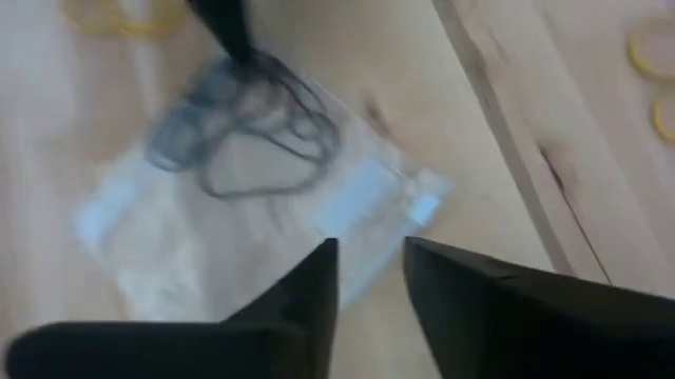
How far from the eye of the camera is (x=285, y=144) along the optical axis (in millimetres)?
188

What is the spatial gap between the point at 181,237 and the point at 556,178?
0.648 ft

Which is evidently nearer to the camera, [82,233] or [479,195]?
[479,195]

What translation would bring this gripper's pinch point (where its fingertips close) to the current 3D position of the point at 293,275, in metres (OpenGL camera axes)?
(-0.021, -0.001, 0.030)

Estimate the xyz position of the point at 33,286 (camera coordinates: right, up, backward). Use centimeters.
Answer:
(-18.9, -5.9, -20.9)

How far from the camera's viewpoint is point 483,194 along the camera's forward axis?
0.165 meters

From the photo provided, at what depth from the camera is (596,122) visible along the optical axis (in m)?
0.159

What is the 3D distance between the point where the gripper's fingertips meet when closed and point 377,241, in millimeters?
64

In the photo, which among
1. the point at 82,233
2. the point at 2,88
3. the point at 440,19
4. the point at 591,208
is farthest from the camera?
the point at 2,88

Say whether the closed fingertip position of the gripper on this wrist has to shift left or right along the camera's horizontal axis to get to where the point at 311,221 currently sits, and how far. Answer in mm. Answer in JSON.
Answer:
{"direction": "left", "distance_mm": 25}

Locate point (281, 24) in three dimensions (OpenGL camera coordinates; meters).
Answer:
(-0.034, 0.098, -0.198)

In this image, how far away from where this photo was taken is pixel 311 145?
0.609ft

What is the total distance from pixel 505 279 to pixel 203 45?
8.33 inches

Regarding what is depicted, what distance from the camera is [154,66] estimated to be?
0.212m

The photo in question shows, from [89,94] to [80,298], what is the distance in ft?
0.423

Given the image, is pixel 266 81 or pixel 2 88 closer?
pixel 266 81

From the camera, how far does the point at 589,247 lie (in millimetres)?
154

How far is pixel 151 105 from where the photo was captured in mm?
209

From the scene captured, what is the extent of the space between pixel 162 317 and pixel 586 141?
0.776 feet

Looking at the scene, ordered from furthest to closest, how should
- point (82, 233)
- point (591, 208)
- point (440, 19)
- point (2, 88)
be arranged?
1. point (2, 88)
2. point (82, 233)
3. point (440, 19)
4. point (591, 208)

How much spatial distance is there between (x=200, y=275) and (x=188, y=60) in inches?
5.09

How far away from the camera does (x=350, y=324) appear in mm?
170

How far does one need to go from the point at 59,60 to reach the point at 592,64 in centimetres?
31.8

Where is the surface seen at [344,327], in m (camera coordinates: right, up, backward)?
(0.003, -0.068, -0.170)

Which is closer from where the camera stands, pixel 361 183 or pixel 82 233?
pixel 361 183

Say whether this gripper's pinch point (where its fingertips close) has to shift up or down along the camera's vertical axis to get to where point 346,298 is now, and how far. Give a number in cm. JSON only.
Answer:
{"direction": "down", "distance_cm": 3.5}

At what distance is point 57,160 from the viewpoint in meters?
0.218
